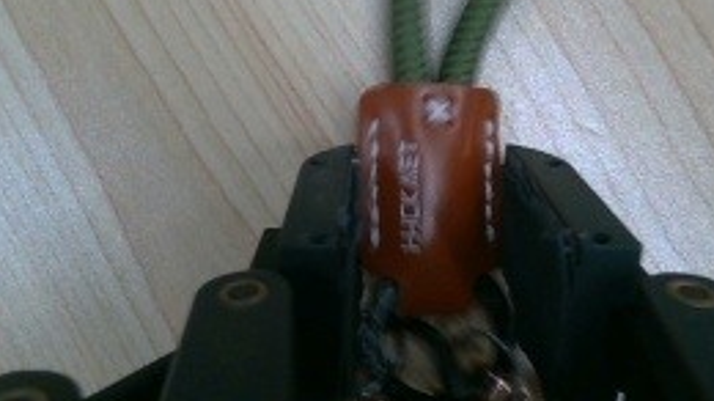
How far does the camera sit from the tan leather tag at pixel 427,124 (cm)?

8.5 cm

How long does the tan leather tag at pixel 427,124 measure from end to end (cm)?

3.3 cm

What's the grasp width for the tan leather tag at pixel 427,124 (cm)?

2.1 cm

